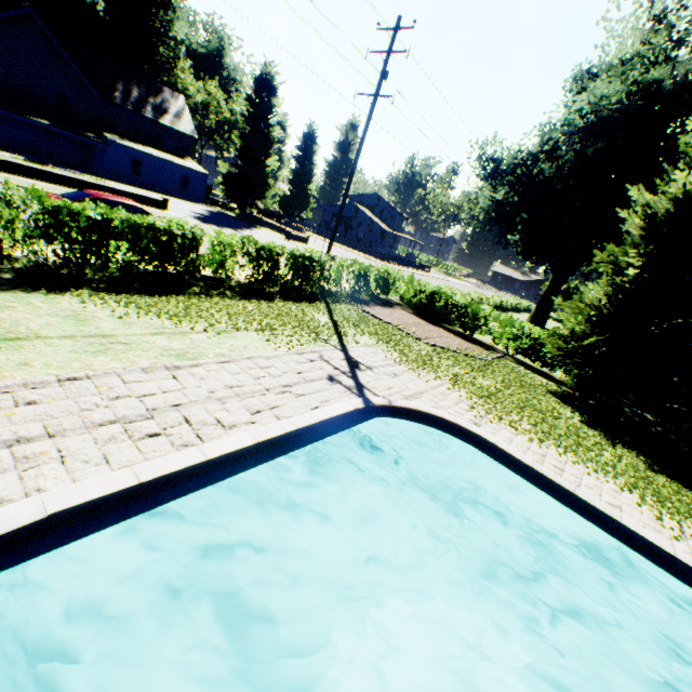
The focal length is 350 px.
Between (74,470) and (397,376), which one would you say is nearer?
(74,470)

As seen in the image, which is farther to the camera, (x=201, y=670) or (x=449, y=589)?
(x=449, y=589)

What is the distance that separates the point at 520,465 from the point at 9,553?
827 centimetres

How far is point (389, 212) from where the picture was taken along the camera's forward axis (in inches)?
2554

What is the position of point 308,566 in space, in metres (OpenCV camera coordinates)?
(-0.75, 4.45, 7.00)

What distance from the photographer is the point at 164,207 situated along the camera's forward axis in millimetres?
24922

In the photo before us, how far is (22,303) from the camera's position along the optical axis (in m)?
6.88

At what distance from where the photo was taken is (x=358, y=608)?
6473mm

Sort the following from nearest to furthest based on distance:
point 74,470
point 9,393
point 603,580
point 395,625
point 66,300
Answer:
point 74,470, point 9,393, point 395,625, point 603,580, point 66,300

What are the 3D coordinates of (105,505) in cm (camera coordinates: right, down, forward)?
(-266, 176, 383)

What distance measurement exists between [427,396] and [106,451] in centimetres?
712

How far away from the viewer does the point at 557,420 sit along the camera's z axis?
1086 cm

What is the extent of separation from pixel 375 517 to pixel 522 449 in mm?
3953

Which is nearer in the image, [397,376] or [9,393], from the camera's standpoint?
[9,393]

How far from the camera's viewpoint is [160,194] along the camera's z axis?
119 feet

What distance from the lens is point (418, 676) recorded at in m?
5.70

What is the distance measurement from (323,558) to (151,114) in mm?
48400

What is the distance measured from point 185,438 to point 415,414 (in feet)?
17.2

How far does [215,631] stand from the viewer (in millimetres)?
5484

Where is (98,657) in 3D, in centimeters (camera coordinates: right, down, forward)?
(-344, 434, 481)

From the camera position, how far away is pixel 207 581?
6105 mm

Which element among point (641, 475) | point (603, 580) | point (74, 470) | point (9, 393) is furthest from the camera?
point (641, 475)

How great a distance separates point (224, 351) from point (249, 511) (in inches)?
134
